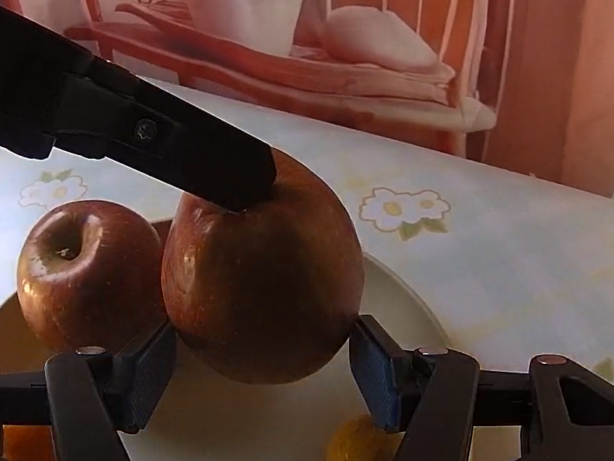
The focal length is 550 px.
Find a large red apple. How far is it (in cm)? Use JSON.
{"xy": [265, 285], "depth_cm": 11.3}
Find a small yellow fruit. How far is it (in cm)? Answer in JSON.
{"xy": [366, 448], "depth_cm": 15.2}
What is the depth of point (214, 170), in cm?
10.5
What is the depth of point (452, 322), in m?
0.213
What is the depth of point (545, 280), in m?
0.221
